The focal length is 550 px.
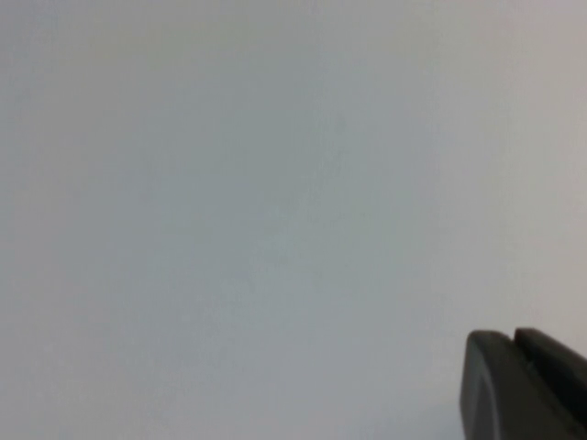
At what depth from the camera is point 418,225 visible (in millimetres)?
314

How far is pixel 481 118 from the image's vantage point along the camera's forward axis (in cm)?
32.1

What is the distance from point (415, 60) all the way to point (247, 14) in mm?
104

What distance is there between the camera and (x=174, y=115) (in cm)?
32.5

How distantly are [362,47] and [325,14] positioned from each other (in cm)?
3.0

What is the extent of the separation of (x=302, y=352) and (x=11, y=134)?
0.698 feet

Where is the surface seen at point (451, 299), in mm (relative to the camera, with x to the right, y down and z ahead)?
(88, 43, 310)

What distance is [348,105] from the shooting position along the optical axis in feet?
1.060

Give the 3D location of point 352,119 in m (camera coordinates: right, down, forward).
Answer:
(0.034, -0.060, 0.322)

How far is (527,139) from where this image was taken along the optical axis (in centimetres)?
31.9

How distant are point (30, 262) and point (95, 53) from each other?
12.9cm

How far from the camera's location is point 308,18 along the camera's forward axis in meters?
0.330

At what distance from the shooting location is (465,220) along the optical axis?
0.314m

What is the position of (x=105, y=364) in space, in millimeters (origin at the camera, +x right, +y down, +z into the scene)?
(-107, 80, 311)

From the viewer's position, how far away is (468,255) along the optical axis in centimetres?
31.2

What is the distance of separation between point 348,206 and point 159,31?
0.506ft

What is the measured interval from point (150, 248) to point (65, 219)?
5.3 cm

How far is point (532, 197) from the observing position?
31.5 centimetres
